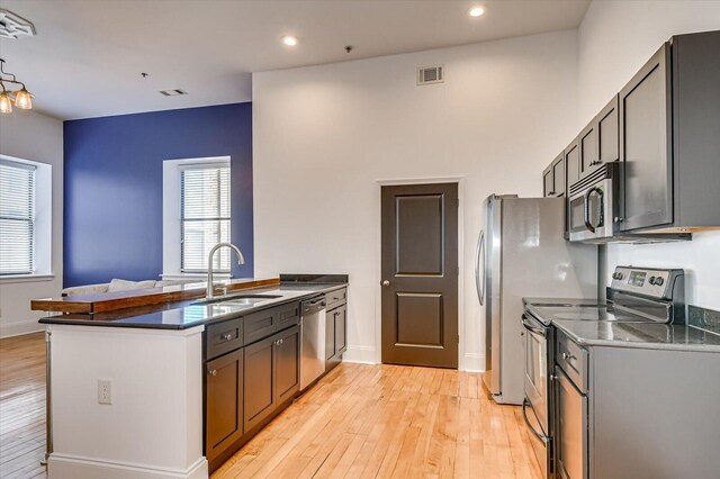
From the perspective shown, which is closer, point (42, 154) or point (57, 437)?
point (57, 437)

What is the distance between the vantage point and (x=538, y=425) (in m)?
2.49

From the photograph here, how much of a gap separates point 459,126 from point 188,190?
14.2 ft

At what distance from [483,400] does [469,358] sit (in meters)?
0.93

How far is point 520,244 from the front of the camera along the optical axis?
342cm

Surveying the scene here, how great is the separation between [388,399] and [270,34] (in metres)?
3.78

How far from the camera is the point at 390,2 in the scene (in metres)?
3.71

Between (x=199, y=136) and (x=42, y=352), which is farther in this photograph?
(x=199, y=136)

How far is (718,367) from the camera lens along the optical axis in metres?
1.56

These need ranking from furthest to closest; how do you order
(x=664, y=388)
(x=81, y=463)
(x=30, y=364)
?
(x=30, y=364) > (x=81, y=463) > (x=664, y=388)

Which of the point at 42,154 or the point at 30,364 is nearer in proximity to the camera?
the point at 30,364

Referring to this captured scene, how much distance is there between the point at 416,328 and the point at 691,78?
346 cm

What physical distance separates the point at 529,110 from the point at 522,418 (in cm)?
307

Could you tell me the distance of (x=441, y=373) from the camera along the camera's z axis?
4348mm

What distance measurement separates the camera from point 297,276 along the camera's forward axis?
16.4ft

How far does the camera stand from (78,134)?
6902 mm

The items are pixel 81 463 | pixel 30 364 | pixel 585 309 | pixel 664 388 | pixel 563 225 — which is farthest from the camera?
pixel 30 364

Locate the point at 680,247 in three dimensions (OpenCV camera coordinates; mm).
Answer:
(1699, 45, 2191)

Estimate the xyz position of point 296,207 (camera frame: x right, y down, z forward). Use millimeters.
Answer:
(-786, -396, 5102)

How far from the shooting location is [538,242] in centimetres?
339

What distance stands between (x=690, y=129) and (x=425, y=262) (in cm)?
310

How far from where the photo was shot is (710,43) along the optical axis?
63.6 inches

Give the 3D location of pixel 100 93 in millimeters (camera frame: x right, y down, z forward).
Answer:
(-3659, -2056, 5824)
